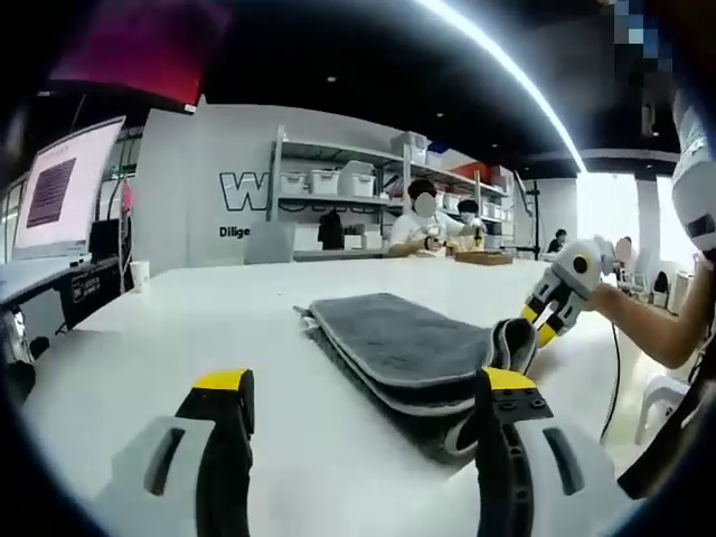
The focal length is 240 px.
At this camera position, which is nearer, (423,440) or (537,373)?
(423,440)

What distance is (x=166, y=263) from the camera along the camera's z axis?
6.700 ft

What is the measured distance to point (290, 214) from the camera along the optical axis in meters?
2.649

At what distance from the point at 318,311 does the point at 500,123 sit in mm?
4285

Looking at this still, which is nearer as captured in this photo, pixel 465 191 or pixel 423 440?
pixel 423 440

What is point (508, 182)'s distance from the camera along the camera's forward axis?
410.7 cm

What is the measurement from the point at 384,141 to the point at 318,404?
3651 mm

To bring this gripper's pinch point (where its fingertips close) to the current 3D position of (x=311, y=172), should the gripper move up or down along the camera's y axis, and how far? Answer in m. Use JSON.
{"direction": "up", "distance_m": 1.004}

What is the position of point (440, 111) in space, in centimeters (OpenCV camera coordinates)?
(119.7, -240.6, 289.4)

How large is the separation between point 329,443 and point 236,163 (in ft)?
9.619

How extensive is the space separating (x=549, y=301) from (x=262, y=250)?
2138 millimetres

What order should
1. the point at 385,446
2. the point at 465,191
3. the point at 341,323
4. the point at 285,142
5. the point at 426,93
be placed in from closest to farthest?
the point at 385,446 → the point at 341,323 → the point at 285,142 → the point at 426,93 → the point at 465,191

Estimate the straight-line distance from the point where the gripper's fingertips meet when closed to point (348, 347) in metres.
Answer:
0.130

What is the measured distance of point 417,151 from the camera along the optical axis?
2742mm

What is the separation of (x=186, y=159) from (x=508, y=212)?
217.15 inches

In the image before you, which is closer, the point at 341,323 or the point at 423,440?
the point at 423,440

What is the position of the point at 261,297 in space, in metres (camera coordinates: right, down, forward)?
(-0.231, 0.065, 0.507)

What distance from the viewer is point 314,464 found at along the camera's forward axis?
0.379 feet

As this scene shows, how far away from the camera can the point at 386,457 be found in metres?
0.126

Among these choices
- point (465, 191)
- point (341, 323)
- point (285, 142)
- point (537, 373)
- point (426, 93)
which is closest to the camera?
point (537, 373)

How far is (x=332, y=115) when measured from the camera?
279.1 centimetres

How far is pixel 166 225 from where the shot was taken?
1993mm

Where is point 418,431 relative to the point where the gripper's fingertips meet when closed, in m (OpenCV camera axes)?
(0.047, 0.076, 0.025)

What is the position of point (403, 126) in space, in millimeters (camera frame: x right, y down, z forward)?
(686, -2350, 3383)

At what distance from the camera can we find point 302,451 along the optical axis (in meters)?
0.127

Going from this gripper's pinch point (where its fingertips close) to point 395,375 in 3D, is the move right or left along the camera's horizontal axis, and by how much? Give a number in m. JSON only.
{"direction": "right", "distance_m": 0.032}

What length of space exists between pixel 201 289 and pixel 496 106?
13.037ft
